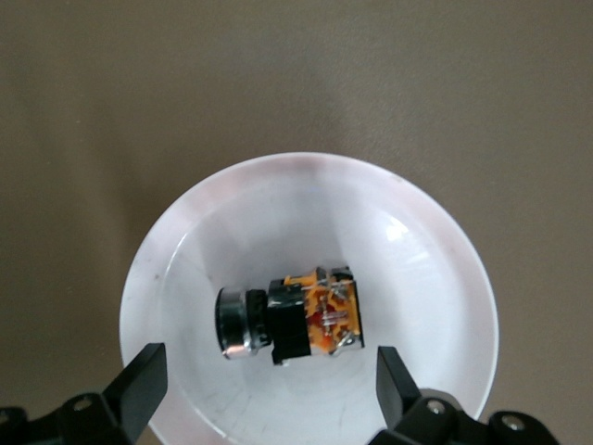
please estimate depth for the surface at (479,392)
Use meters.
0.175 meters
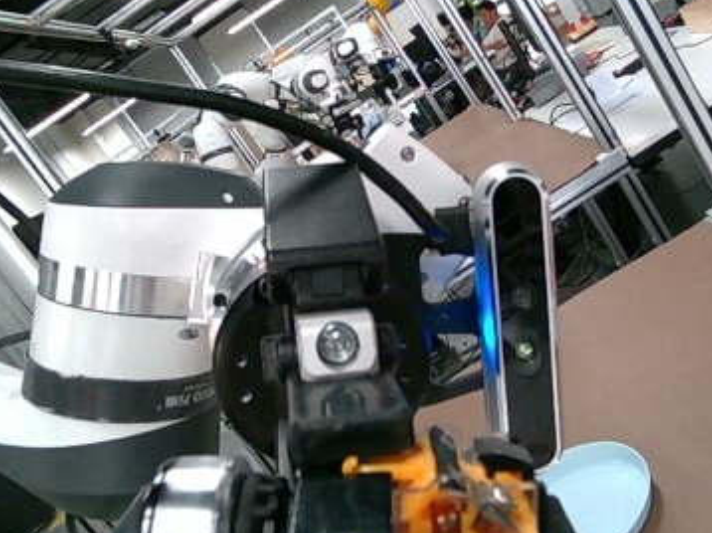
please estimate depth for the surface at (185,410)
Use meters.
0.309 meters
